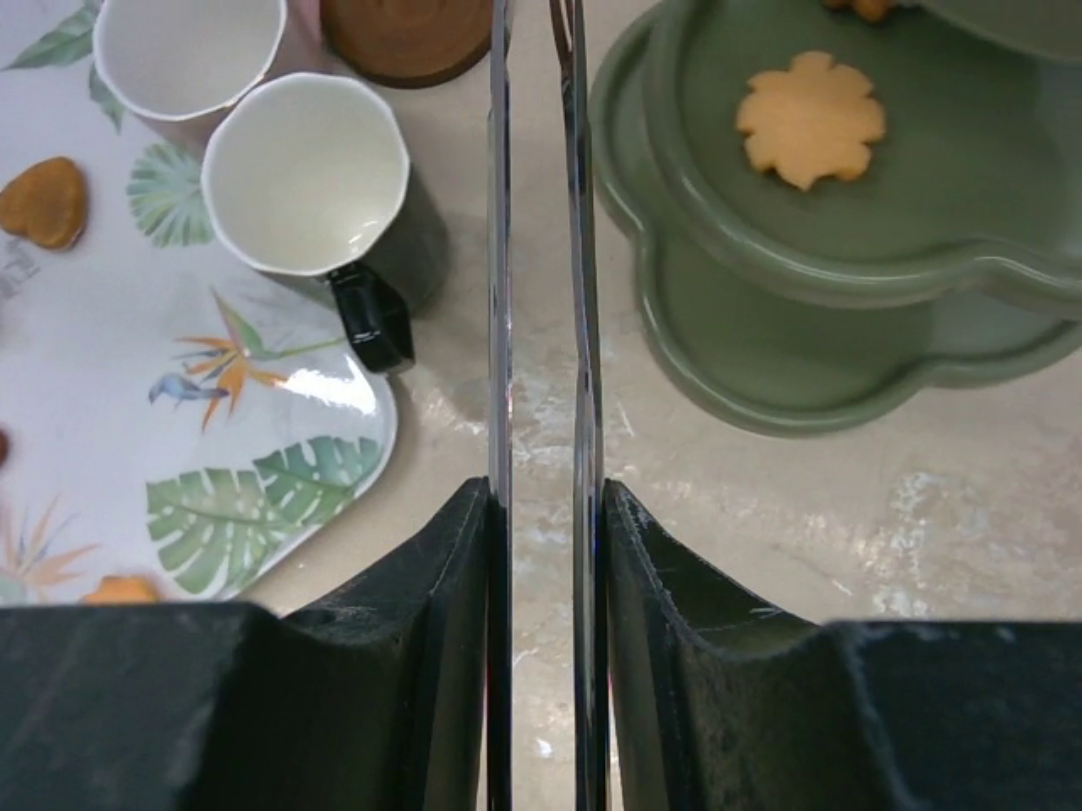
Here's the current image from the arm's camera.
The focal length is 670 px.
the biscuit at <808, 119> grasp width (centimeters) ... 4.2
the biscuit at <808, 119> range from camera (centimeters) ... 20.8
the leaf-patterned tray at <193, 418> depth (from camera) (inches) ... 14.0
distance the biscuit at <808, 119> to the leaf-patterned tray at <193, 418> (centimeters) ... 32.7
